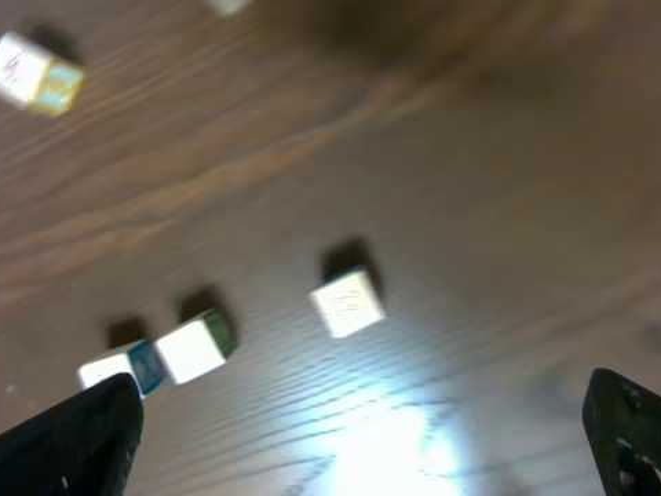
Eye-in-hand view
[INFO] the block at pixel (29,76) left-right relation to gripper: left
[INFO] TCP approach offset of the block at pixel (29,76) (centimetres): 19.4
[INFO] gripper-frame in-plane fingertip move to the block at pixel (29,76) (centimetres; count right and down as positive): [-18.5, -5.5]
